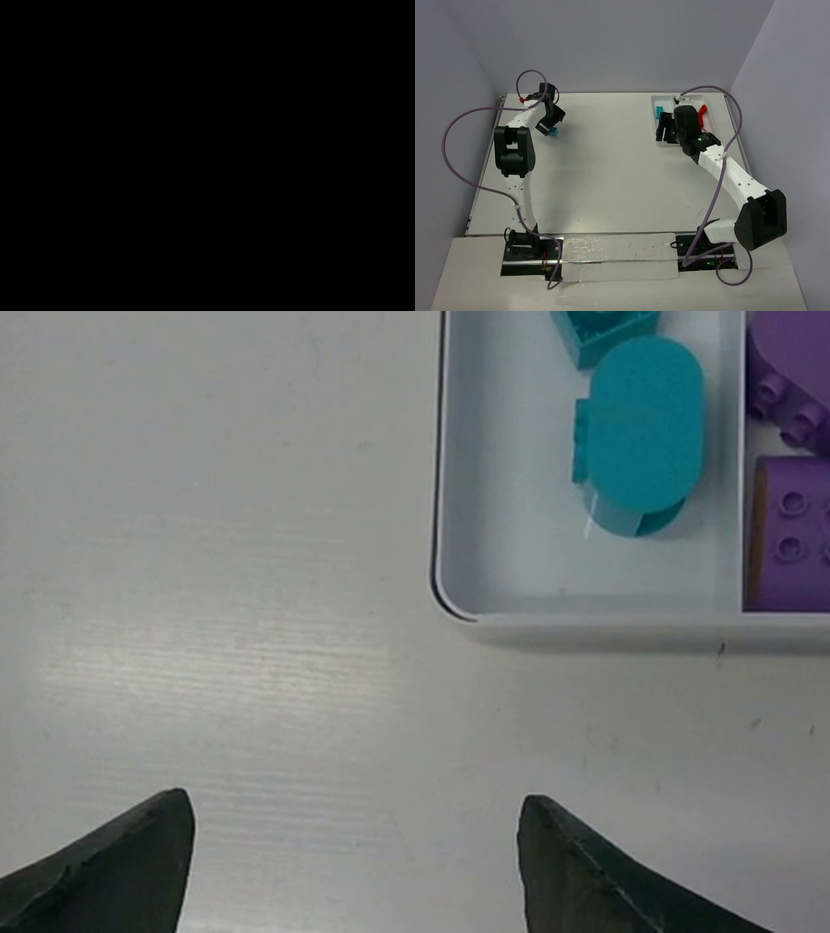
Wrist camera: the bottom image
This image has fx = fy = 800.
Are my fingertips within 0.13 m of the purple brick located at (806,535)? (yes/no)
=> no
